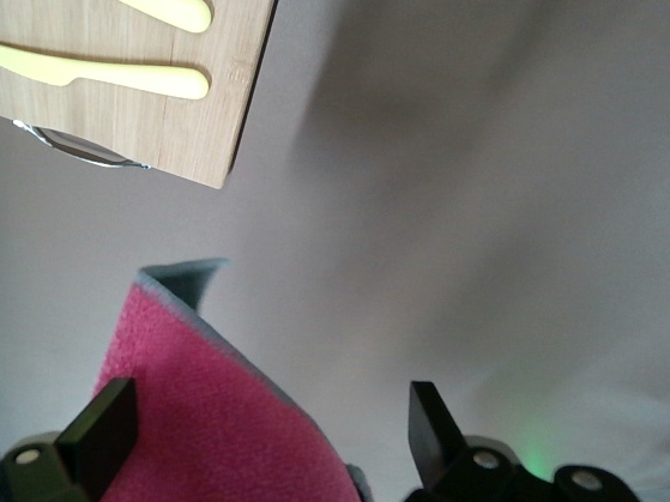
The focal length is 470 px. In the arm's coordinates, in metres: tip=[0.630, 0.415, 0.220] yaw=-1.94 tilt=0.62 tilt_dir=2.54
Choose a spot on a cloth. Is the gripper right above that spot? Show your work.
Cloth: pixel (222, 435)
Where the gripper would land: (337, 102)
Gap right in the image ≈ -0.012 m
Gap up in the image ≈ 0.011 m (as if seen from straight overhead; perspective puts the point's pixel below the landing spot)
Image right, in the arm's axes = (cos(yaw), sin(yaw)) = (cos(-1.94), sin(-1.94)) = (-0.361, -0.933)
Image up, in the arm's axes = (-sin(yaw), cos(yaw)) = (0.933, -0.361)
Move = gap right · image right + gap up · image up = -0.012 · (-0.361, -0.933) + 0.011 · (0.933, -0.361) = (0.015, 0.007) m
Goal = tip + move = (0.630, 0.415) + (0.015, 0.007) = (0.645, 0.422) m
Length of the move = √(0.015² + 0.007²) = 0.017 m
Lined up (within 0.02 m)? 0.017 < 0.02, so yes
